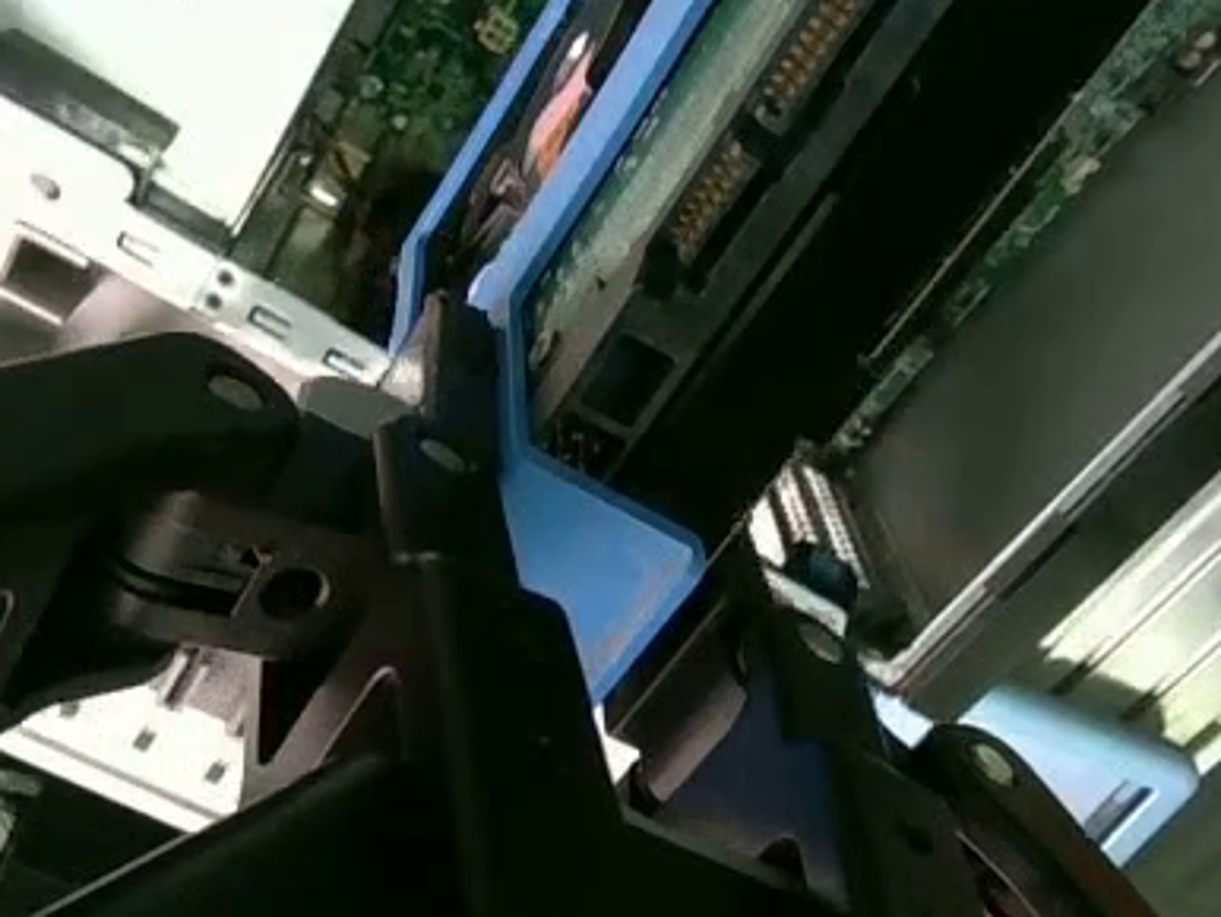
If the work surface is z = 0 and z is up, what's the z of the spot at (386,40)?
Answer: ~1.6 cm
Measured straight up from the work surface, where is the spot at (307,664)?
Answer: ~38.8 cm
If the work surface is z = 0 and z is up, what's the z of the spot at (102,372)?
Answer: ~38.3 cm
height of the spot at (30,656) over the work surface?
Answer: ~39.8 cm
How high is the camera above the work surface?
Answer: ~47.5 cm
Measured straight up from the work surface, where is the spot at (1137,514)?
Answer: ~17.3 cm
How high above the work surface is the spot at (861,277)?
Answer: ~35.4 cm
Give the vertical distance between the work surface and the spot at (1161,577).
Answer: ~0.0 cm
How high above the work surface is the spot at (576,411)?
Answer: ~35.3 cm
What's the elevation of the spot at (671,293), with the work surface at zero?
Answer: ~35.2 cm
